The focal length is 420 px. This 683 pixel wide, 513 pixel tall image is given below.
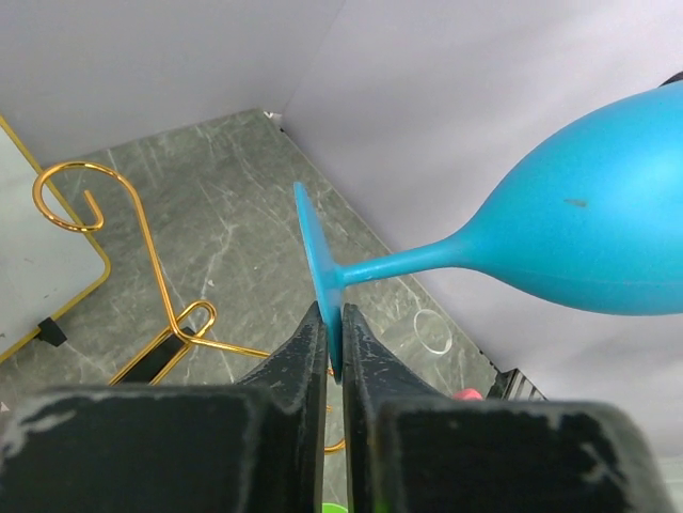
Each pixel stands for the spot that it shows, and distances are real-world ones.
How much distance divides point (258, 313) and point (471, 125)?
445mm

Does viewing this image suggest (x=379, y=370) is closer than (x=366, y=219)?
Yes

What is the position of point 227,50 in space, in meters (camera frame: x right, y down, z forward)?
(-0.167, -0.310, 0.617)

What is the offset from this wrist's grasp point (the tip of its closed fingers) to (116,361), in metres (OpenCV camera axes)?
(-0.255, 0.098, 0.322)

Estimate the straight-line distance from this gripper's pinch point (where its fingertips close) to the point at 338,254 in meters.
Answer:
0.592

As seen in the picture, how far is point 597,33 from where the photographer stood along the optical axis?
532 millimetres

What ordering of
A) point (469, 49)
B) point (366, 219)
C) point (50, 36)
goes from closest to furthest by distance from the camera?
point (50, 36)
point (469, 49)
point (366, 219)

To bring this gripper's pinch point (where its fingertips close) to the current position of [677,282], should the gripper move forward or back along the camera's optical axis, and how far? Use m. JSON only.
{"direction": "back", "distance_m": 0.024}

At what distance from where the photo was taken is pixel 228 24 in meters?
0.571

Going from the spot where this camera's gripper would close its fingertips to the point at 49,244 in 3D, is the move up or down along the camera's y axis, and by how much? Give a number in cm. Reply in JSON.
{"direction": "up", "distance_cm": 3.5}

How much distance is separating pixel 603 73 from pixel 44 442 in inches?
26.97

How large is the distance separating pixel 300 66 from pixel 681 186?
771 mm

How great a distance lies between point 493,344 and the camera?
2.746ft

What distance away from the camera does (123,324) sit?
49.6 cm

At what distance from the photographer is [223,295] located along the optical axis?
0.584 meters

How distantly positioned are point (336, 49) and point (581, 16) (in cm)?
38.5

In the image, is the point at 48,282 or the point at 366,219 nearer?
the point at 48,282

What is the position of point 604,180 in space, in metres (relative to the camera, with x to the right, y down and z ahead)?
(0.081, -0.024, 0.126)

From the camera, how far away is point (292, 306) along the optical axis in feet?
2.084

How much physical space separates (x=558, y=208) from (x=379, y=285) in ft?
2.050

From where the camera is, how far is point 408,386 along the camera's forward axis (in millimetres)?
79

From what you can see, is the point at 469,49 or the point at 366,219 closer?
the point at 469,49

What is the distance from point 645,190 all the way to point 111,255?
0.559 m

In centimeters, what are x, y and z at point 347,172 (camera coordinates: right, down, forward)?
(1.4, -17.6, 84.9)

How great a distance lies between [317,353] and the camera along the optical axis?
0.097 m

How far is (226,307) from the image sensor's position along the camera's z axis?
1.896ft

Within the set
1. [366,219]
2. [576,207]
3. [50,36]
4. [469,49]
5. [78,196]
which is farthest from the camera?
[366,219]
